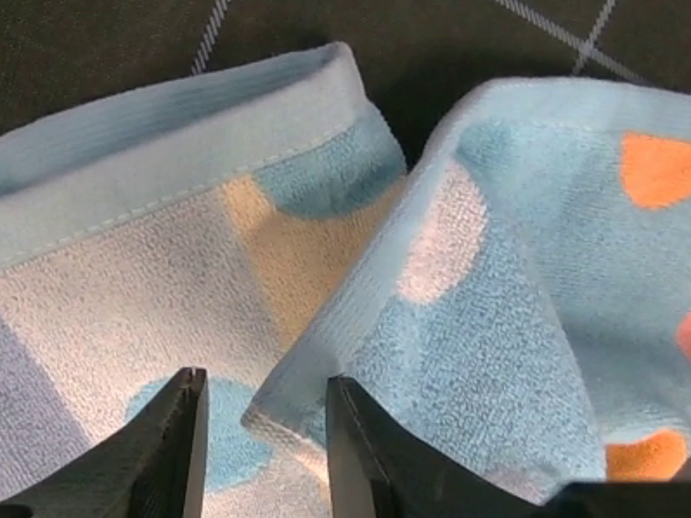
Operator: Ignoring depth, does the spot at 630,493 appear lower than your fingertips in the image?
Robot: yes
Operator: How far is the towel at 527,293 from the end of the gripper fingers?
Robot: 7.3 centimeters
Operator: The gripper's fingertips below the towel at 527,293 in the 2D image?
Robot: yes
